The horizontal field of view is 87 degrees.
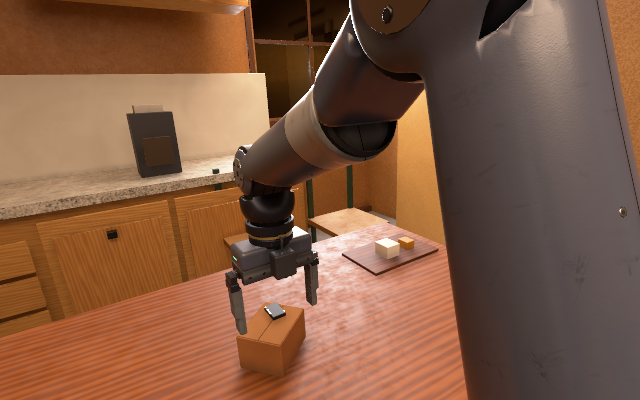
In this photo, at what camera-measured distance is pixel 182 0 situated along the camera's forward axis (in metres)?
2.138

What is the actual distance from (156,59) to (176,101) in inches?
13.97

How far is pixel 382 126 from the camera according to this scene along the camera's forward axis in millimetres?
275

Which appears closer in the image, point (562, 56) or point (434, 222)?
point (562, 56)

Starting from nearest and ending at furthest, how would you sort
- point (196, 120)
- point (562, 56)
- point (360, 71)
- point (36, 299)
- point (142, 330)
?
point (562, 56) < point (360, 71) < point (142, 330) < point (36, 299) < point (196, 120)

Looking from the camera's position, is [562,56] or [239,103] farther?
[239,103]

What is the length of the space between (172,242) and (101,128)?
106.1 centimetres

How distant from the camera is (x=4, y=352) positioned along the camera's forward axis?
871 mm

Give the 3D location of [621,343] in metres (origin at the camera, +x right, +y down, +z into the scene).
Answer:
(0.108, 0.051, 0.121)

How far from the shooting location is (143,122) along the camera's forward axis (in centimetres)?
209.8

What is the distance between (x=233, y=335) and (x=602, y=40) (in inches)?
36.81

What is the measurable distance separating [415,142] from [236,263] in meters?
2.786

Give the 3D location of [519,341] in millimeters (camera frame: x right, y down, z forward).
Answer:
(78, 56, 133)

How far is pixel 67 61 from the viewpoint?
2361 millimetres

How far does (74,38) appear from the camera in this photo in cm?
235.4

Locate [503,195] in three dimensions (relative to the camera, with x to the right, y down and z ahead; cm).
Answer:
(7.0, -0.2, 12.9)

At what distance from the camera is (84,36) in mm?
2380

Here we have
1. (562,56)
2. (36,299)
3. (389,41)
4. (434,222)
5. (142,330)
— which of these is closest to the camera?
(562,56)

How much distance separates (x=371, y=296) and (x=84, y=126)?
7.928ft

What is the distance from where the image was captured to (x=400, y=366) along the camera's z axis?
0.764 metres

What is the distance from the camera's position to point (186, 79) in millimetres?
2671

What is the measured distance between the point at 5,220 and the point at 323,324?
185.5 centimetres

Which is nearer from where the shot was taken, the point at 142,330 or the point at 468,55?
the point at 468,55
